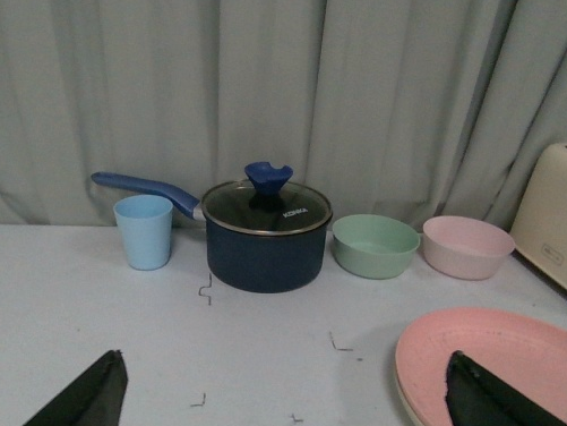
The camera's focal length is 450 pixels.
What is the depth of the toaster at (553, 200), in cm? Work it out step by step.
True size ≈ 18.5 cm
Edge pixels: (553, 144), (553, 280)
Apparent size = 280 − 144 = 136 px
Depth = focal length × true size ÷ apparent size = 450 × 18.5 ÷ 136 = 61.2 cm
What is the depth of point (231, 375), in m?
0.454
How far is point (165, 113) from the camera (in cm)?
60.4
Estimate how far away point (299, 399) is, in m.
0.426
